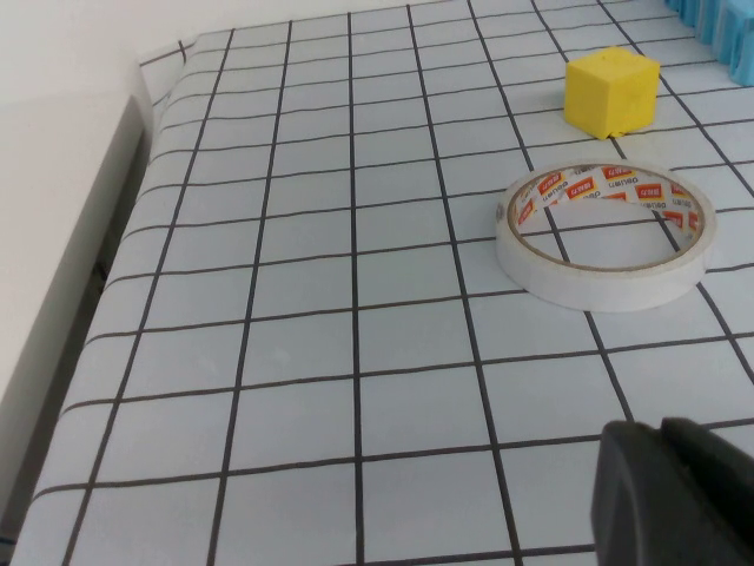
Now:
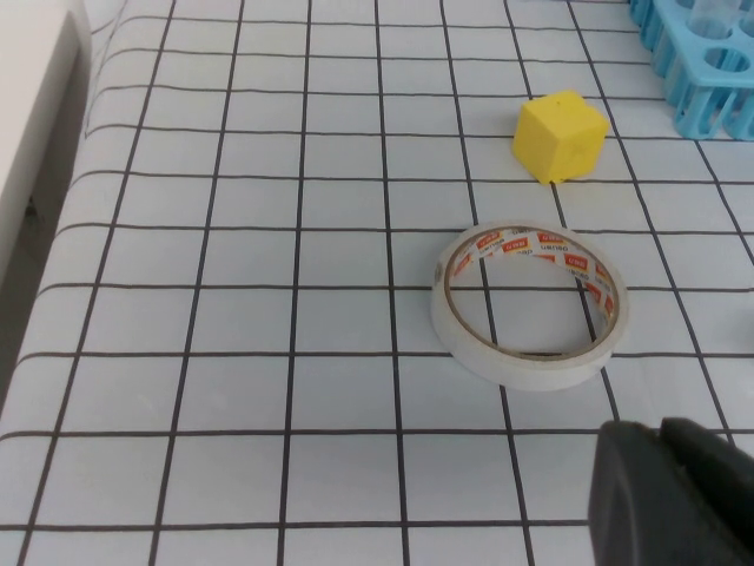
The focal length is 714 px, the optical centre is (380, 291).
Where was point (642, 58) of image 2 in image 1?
[685, 33]
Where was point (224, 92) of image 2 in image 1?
[274, 115]
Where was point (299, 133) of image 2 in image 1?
[348, 135]
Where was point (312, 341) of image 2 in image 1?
[375, 295]
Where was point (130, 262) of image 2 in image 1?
[189, 253]
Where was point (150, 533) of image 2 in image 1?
[216, 481]
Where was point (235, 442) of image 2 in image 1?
[302, 389]
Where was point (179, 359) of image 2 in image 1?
[240, 325]
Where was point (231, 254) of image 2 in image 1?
[287, 235]
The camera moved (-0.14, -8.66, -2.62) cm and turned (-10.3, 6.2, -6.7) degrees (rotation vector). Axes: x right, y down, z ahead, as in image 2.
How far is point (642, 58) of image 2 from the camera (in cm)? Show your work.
In image 1: (685, 33)
Lens distortion: small
With the camera's turn undone = (685, 33) rotated by (10.3, -6.2, 6.7) degrees = (654, -73)
Shift in y = -73 − 58 = -131 px
Pixels from centre = -73 − 291 = -364 px
Depth = (focal length × move down − pixels from centre × move ahead) / shift = (714 × (-8.66) − (-364) × (-2.62)) / (-131) = (-6183.24 − 953.68) / (-131) = -7136.92 / (-131) = 54.5 cm
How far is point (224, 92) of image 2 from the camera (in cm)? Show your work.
In image 1: (274, 115)
Lens distortion: small
With the camera's turn undone = (274, 115) rotated by (10.3, -6.2, 6.7) degrees = (215, -52)
Shift in y = -52 − 92 = -144 px
Pixels from centre = -52 − 291 = -343 px
Depth = (focal length × move down − pixels from centre × move ahead) / shift = (714 × (-8.66) − (-343) × (-2.62)) / (-144) = (-6183.24 − 898.66) / (-144) = -7081.9 / (-144) = 49.2 cm
